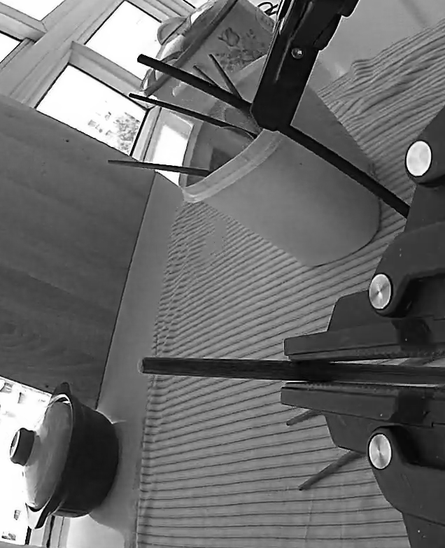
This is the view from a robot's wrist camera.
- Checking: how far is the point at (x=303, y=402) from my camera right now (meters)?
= 0.104
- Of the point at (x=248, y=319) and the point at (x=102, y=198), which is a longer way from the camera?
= point at (x=102, y=198)
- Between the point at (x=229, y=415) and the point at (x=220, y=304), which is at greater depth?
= point at (x=220, y=304)
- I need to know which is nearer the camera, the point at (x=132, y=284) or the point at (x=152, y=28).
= point at (x=132, y=284)
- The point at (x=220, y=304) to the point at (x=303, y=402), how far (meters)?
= 0.381
